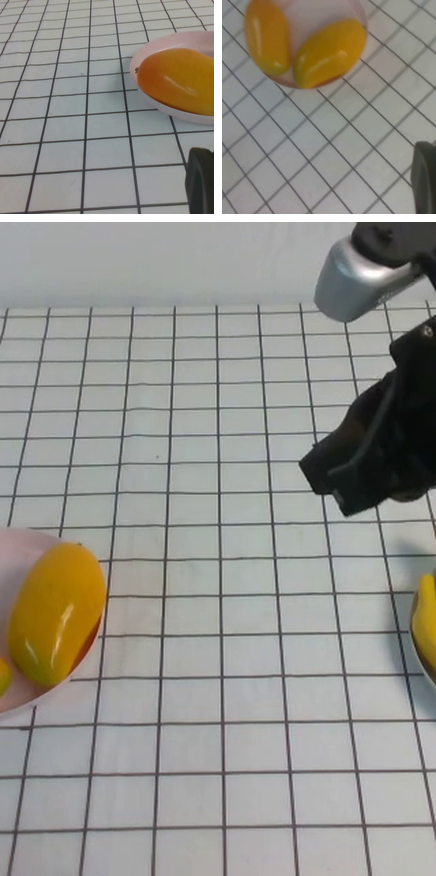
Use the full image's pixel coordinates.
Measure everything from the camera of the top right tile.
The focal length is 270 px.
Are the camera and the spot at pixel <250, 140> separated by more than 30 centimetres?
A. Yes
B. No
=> A.
